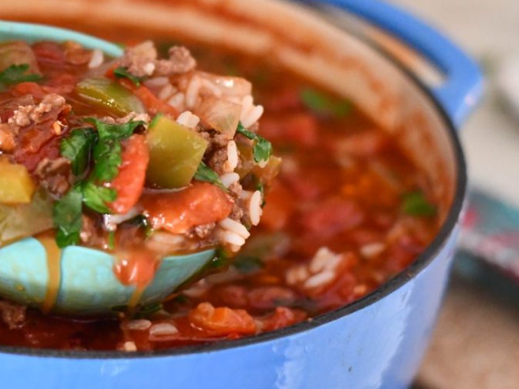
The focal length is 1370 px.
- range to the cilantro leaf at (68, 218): 35 centimeters
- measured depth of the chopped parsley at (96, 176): 35 centimeters
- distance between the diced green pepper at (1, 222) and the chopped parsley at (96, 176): 3 centimeters
